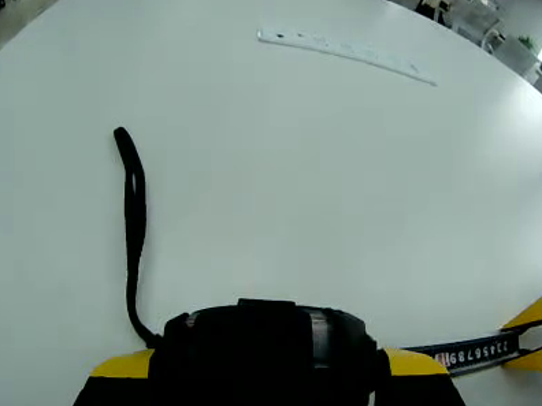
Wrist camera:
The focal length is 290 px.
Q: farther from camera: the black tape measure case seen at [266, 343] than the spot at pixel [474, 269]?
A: nope
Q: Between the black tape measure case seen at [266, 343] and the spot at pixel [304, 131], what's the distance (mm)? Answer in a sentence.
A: From the black tape measure case seen at [266, 343] to the spot at pixel [304, 131] it is 205 mm.
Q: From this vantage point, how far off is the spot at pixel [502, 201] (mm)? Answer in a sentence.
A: The spot at pixel [502, 201] lies at roughly 260 mm from the camera.
